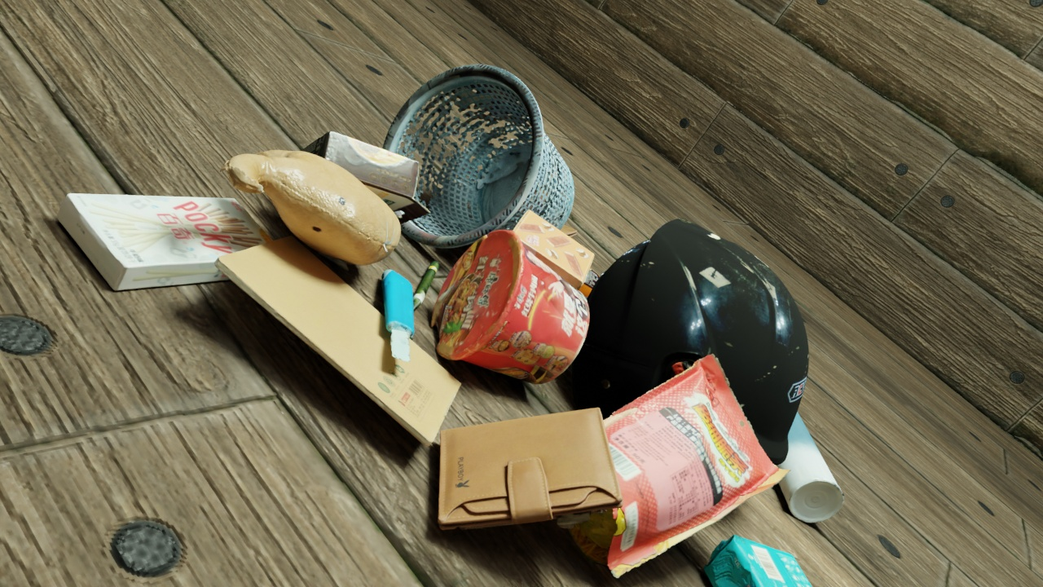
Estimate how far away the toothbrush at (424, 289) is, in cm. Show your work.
Edges: (437, 261), (413, 311)
Actual size across the line of sight ~ 5.8 cm
Apparent size = sqrt((437 - 413)**2 + (311 - 261)**2) = 55 px
Focal length ~ 750 px
Distance from the camera = focal length * actual size / apparent size = 750 * 5.8 / 55 = 79.1 cm
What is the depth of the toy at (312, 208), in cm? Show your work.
Edges: (244, 153), (379, 261)
Actual size across the line of sight ~ 15.3 cm
Apparent size = sqrt((379 - 244)**2 + (261 - 153)**2) = 173 px
Distance from the camera = focal length * actual size / apparent size = 750 * 15.3 / 173 = 66.3 cm
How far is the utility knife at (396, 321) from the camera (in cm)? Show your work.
Edges: (396, 271), (401, 361)
Actual size across the line of sight ~ 8.2 cm
Apparent size = sqrt((401 - 396)**2 + (361 - 271)**2) = 90 px
Distance from the camera = focal length * actual size / apparent size = 750 * 8.2 / 90 = 68.3 cm
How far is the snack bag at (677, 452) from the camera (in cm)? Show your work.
Edges: (570, 528), (748, 418)
Actual size across the line of sight ~ 17.8 cm
Apparent size = sqrt((748 - 570)**2 + (528 - 418)**2) = 209 px
Distance from the camera = focal length * actual size / apparent size = 750 * 17.8 / 209 = 63.9 cm
